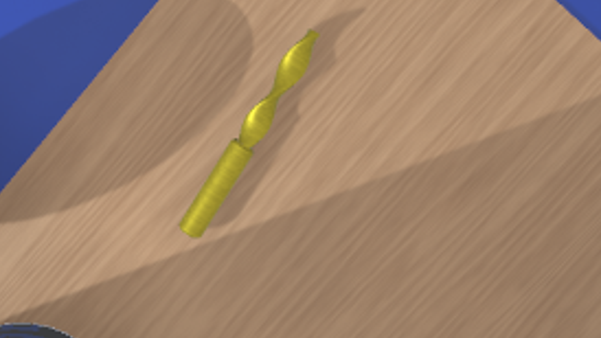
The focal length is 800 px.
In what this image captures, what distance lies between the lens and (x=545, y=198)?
277mm

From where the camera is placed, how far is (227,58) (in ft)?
0.848

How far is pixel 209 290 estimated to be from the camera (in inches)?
10.71

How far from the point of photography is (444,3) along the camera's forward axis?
10.32 inches

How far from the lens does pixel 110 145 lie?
0.260 metres

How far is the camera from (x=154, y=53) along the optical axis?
0.839 feet

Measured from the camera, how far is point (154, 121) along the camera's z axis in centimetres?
26.0
